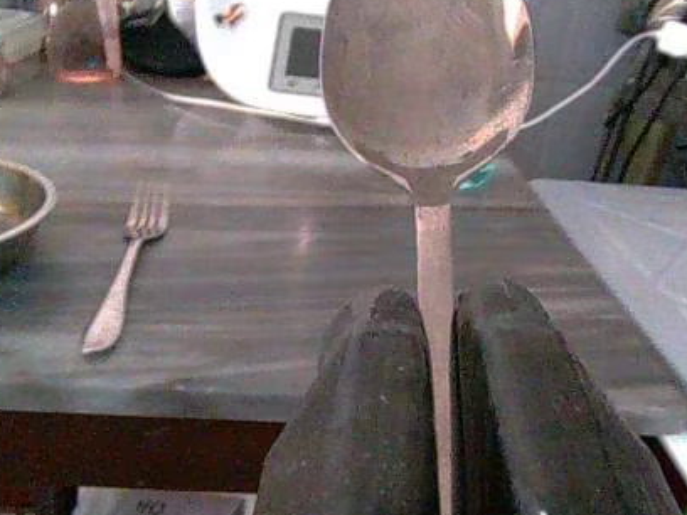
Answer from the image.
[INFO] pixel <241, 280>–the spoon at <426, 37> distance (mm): 275
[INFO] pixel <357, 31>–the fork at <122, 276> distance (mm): 277
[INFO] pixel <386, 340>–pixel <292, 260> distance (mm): 334
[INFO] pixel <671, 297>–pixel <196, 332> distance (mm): 284
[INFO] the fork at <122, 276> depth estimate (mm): 368
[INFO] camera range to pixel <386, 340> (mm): 75
